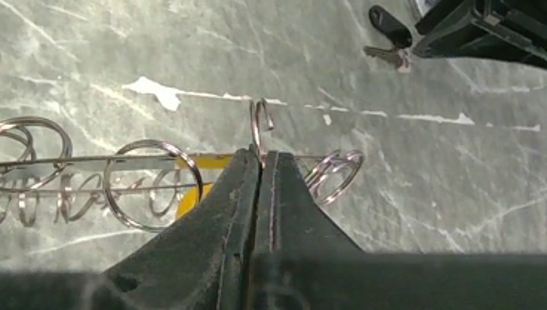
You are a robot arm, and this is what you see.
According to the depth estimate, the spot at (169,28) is 387 mm from the camera.
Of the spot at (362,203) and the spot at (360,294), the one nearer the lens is the spot at (360,294).
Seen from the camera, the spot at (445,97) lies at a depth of 545 mm.
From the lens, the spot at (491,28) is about 429 mm away.
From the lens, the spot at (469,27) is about 451 mm away.
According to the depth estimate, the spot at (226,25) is 413 mm from the camera.
